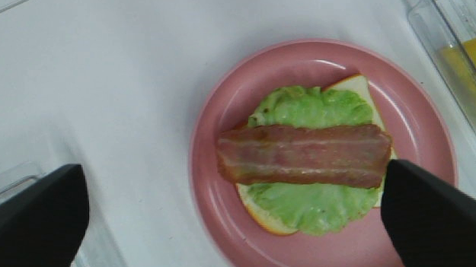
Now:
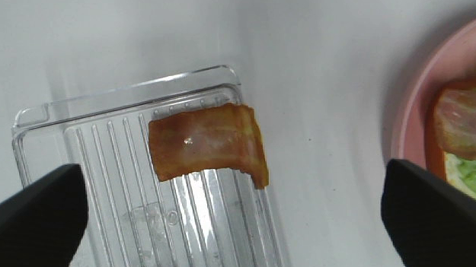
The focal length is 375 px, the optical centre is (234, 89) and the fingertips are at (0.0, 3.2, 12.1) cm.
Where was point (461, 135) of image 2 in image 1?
[240, 166]
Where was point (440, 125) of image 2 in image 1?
[222, 162]
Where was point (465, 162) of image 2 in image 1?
[252, 187]
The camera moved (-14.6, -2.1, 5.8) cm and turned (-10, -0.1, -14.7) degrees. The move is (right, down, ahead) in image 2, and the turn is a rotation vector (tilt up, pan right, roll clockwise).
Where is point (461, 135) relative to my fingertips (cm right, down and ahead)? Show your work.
Same point in image 1: (240, 166)
Lens distortion: small
Without the rotation = (240, 166) rotated by (10, 0.1, 14.7) degrees = (229, 99)
Disparity in x = 229 - 461 = -232 px
Pixels from centre = 229 - 234 = -5 px
Depth = (focal length * move right - pixels from centre * move ahead) / disparity = (375 * (-14.6) - (-5) * 5.8) / (-232) = (-5475 - (-29)) / (-232) = -5446 / (-232) = 23.5 cm
Right of the camera ~ 14.1 cm
Down from the camera ~ 2.8 cm
From the fingertips = (right, down, depth) - fingertips = (14.1, 2.8, 23.5) - (0.0, 3.2, 12.1) = (14.1, -0.4, 11.4) cm
Between the fingers? no
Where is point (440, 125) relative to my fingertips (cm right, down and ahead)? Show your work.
Same point in image 1: (222, 162)
Lens distortion: small
Without the rotation = (222, 162) rotated by (10, 0.1, 14.7) degrees = (213, 91)
Disparity in x = 213 - 440 = -227 px
Pixels from centre = 213 - 234 = -21 px
Depth = (focal length * move right - pixels from centre * move ahead) / disparity = (375 * (-14.6) - (-21) * 5.8) / (-227) = (-5475 - (-121.8)) / (-227) = -5353.2 / (-227) = 23.6 cm
Right of the camera ~ 12.8 cm
Down from the camera ~ 2.2 cm
From the fingertips = (right, down, depth) - fingertips = (12.8, 2.2, 23.6) - (0.0, 3.2, 12.1) = (12.8, -1.0, 11.5) cm
Between the fingers? no
